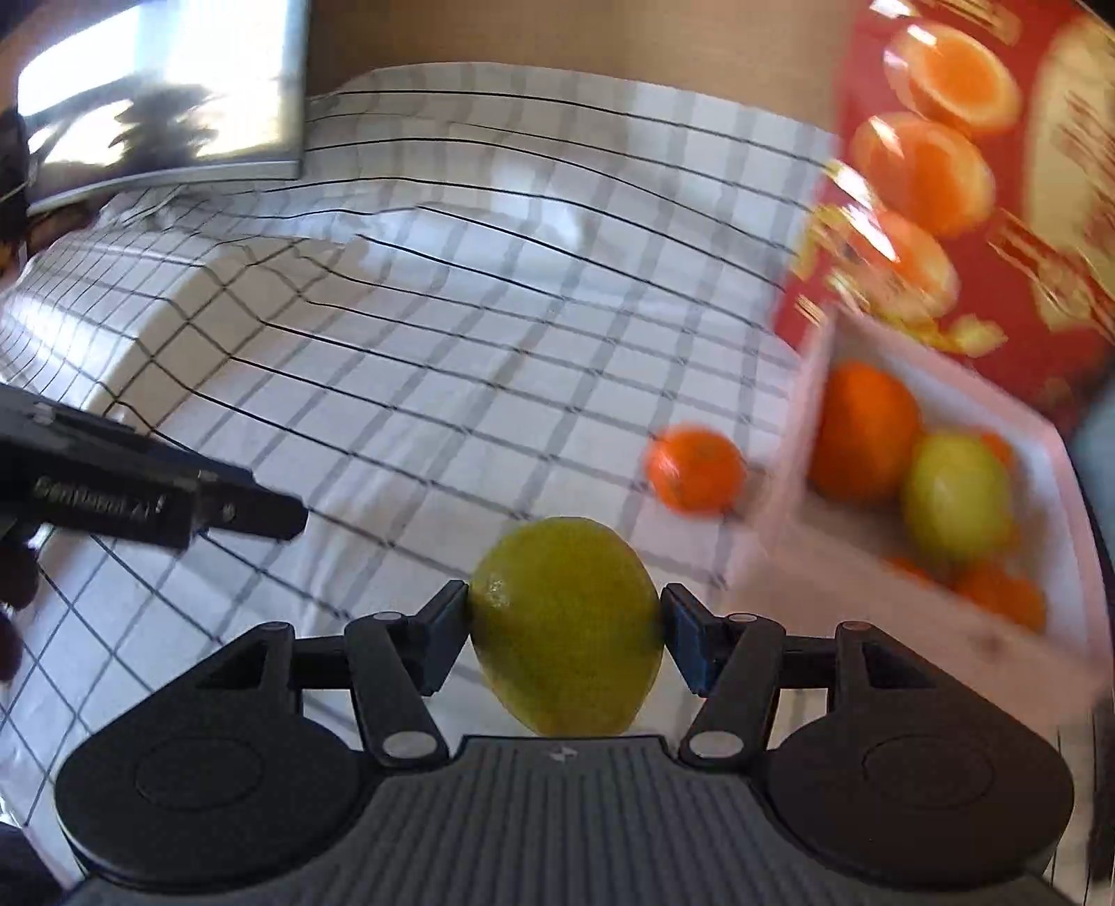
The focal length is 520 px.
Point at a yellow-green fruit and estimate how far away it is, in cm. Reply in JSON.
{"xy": [566, 624], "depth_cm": 11.0}
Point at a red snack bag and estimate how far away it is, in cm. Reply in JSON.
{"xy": [962, 221], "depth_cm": 21.7}
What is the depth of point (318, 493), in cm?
23.9
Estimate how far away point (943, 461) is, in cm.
19.7
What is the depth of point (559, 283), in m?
0.373
